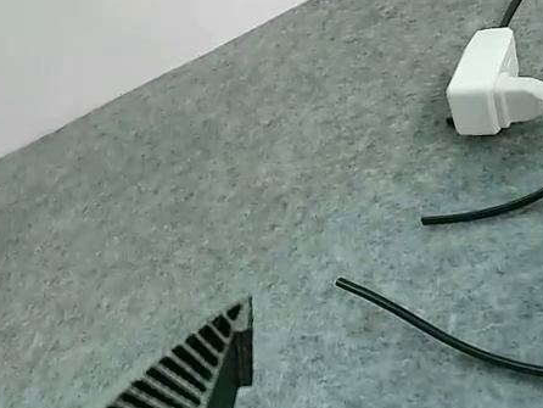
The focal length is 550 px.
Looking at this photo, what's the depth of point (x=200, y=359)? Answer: About 10.4 cm.
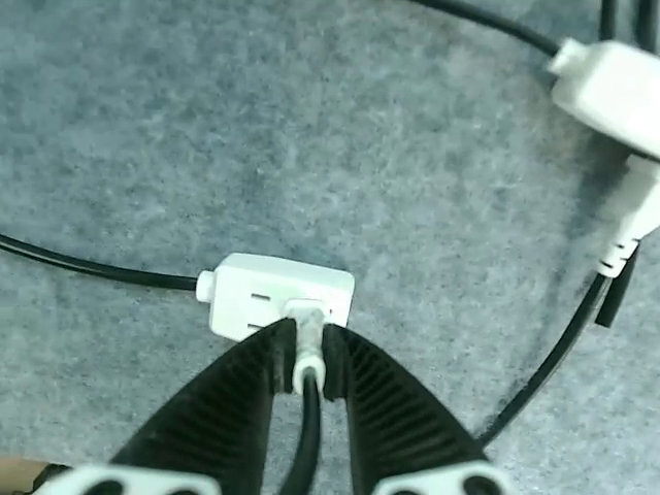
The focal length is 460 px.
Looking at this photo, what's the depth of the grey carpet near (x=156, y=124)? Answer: About 16.0 cm.
